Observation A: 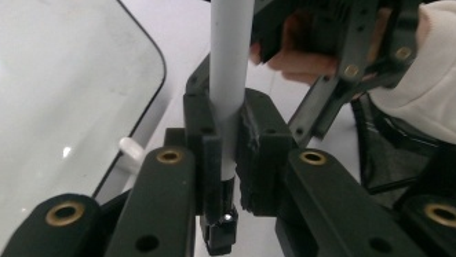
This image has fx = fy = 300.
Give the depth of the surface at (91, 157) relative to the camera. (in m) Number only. 0.198
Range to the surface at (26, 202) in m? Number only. 0.158
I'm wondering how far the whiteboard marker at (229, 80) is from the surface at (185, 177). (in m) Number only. 0.041
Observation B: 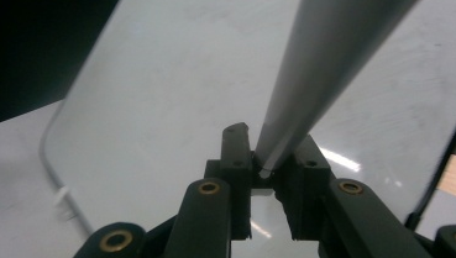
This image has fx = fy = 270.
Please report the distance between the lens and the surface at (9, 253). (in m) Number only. 0.277
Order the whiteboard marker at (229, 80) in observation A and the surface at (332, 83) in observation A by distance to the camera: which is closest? whiteboard marker at (229, 80) in observation A
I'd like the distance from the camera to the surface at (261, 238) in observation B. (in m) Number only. 0.157
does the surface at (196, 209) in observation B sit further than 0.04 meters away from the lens Yep
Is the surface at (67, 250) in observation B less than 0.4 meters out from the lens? Yep
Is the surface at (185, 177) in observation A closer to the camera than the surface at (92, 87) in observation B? Yep
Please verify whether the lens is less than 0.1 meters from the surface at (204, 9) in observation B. Nope
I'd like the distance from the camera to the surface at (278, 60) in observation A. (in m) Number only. 0.203
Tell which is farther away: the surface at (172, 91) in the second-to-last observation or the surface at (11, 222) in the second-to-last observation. surface at (172, 91) in the second-to-last observation
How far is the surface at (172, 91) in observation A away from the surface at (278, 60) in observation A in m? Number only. 0.149
